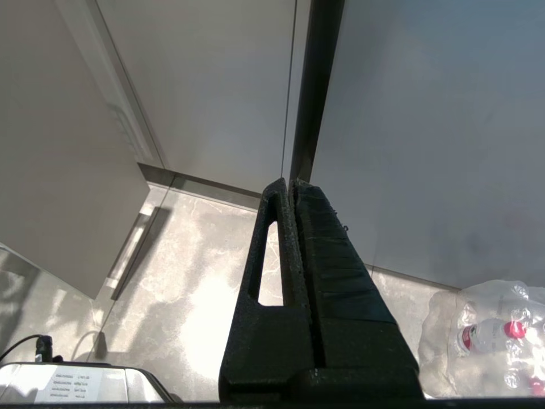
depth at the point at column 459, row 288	0.83 m
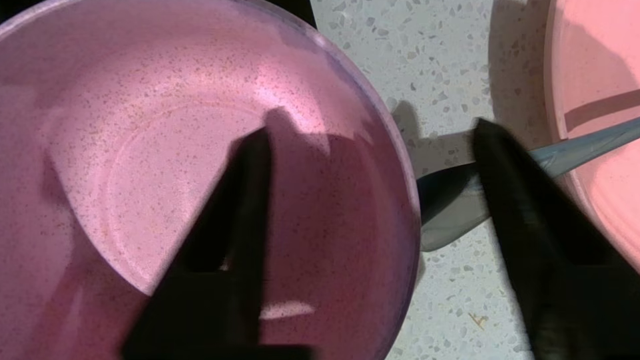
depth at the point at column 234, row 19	0.11 m
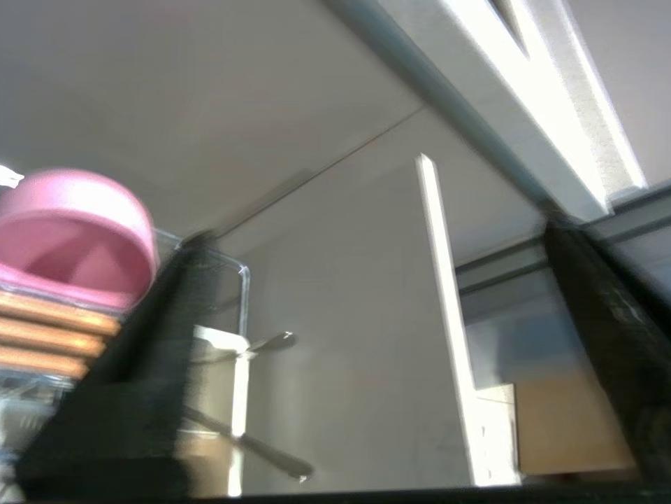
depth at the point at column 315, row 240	0.42 m
